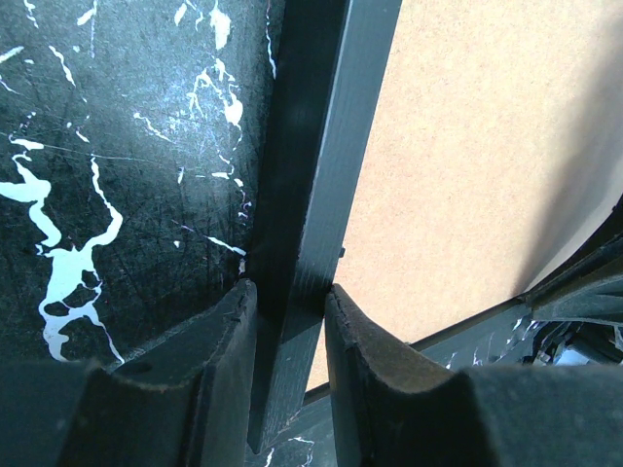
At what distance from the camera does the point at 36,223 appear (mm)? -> 100 mm
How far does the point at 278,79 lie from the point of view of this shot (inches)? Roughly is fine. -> 5 in
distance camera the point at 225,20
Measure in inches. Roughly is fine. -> 4 in
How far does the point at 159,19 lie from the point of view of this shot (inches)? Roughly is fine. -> 4 in
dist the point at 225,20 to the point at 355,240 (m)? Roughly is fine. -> 0.09 m
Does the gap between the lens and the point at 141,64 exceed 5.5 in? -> Nope
